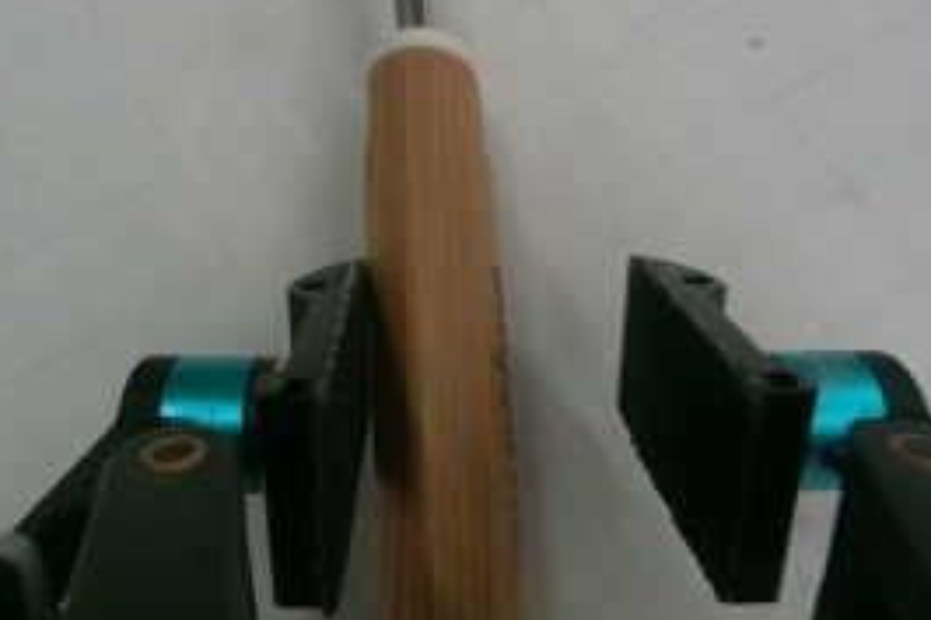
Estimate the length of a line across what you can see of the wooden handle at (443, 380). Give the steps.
Real span ≈ 1.4 cm
Edges: (375, 385), (504, 377)
Span in pixels = √((504 − 375)² + (385 − 377)²) = 129 px
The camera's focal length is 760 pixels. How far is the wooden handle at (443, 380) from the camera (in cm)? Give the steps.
Distance = focal length × real span / span in pixels = 760 × 1.4 / 129 = 8.2 cm
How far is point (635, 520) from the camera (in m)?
0.106
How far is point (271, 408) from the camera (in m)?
0.062
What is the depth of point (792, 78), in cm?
13.1
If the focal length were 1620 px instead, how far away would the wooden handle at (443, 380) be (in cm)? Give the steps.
Distance = focal length × real span / span in pixels = 1620 × 1.4 / 129 = 17.6 cm
